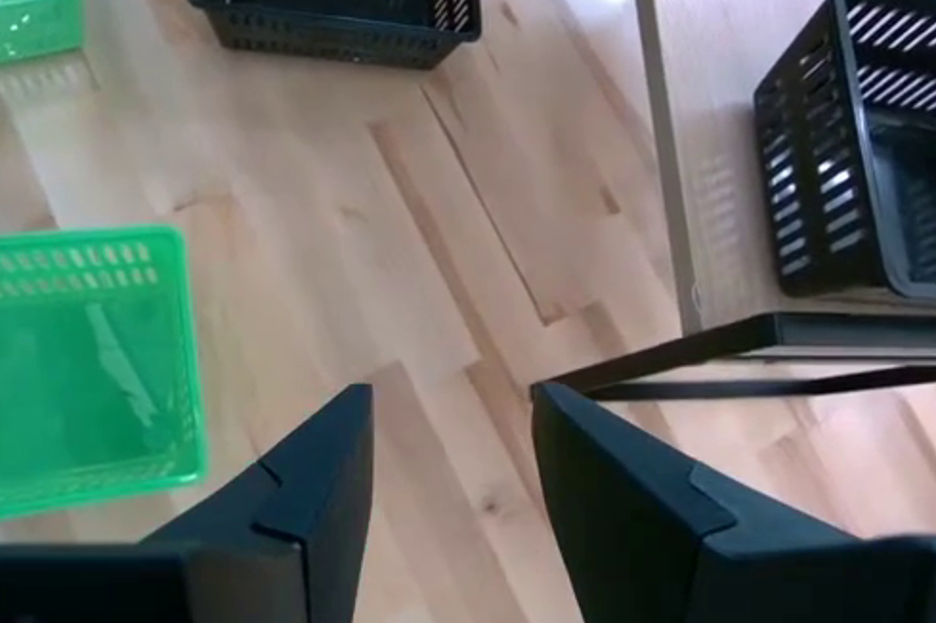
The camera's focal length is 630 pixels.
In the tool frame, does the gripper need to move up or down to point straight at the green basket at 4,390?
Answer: Down.
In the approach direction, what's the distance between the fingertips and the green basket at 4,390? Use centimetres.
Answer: 17.0cm.
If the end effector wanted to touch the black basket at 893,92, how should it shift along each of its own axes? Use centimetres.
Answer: 18.4cm to the right, 5.2cm up, 17.0cm forward.
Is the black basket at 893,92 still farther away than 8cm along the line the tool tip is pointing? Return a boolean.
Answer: True
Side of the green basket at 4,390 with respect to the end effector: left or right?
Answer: Left.
